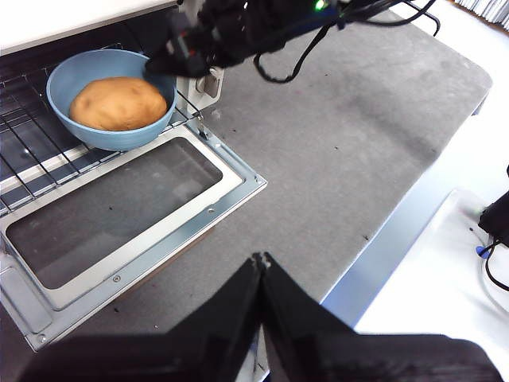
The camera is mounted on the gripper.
Q: Edge to edge, how wide is the bowl seen at (120, 141)?
a: 0.312 meters b: 0.123 meters c: 0.196 meters d: 0.496 meters
A: b
Q: Kindly provide the distance between the table seen at (342, 135) and the potato seen at (118, 104).
a: 0.097 meters b: 0.050 meters c: 0.369 meters d: 0.190 meters
A: c
Q: What's the range from the camera to the potato seen at (118, 104)?
a: 0.372 meters b: 1.733 meters c: 0.803 meters
A: a
Q: What depth would a depth sensor at the camera report for the table seen at (342, 135)?
a: 0.375 meters b: 0.608 meters c: 1.593 meters d: 0.984 meters
A: b
